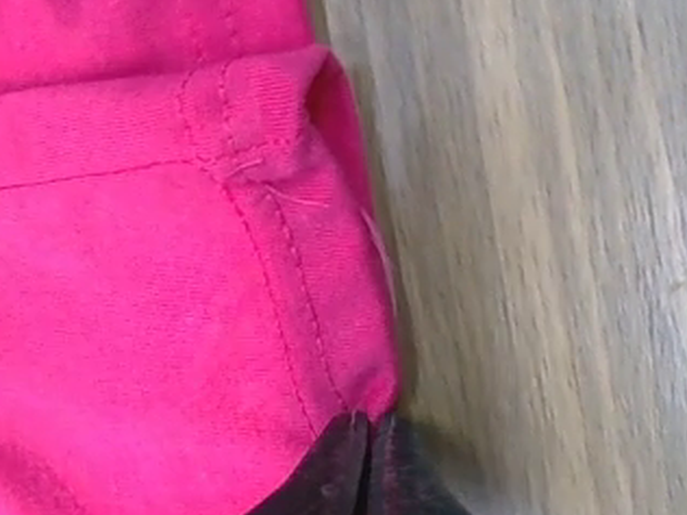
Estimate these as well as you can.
In camera coordinates, point (x=442, y=3) has a depth of 0.137 metres.
The nearer to the camera, of point (x=94, y=513) and point (x=257, y=107), is point (x=257, y=107).
Point (x=503, y=94) lies at roughly 0.137 metres from the camera.
From the viewpoint of this photo, point (x=505, y=116) is 0.137 metres away.
The distance from the camera to point (x=368, y=437) is 0.129 metres.
Point (x=503, y=94) and point (x=335, y=81) sit about 0.027 metres from each other.
